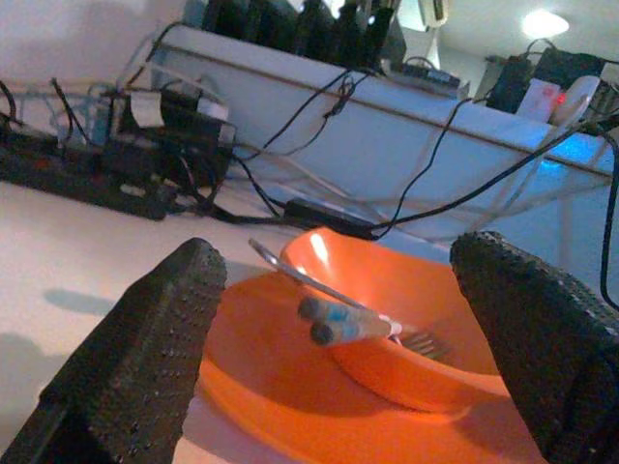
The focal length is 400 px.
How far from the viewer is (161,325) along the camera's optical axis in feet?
0.221

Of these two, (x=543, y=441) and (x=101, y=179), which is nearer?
(x=543, y=441)

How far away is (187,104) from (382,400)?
518 millimetres

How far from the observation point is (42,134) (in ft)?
1.381

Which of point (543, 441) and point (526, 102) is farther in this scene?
point (526, 102)

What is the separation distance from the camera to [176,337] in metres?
0.073

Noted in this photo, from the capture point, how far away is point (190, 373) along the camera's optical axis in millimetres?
79

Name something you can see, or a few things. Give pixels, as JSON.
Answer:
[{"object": "blue-handled utensil", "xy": [333, 323]}]

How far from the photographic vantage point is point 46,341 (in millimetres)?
201

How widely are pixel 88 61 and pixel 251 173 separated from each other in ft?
0.961

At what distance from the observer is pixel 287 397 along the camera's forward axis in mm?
197

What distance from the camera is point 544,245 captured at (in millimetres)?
531

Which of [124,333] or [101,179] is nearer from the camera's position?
[124,333]

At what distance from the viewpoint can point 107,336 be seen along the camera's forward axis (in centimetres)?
6.5

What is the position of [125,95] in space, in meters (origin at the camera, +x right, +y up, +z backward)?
(-0.256, 0.190, -0.535)

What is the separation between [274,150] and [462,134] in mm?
289

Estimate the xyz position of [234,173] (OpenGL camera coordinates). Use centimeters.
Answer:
(-12.7, 9.9, -64.4)

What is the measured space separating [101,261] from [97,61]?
44.8 centimetres
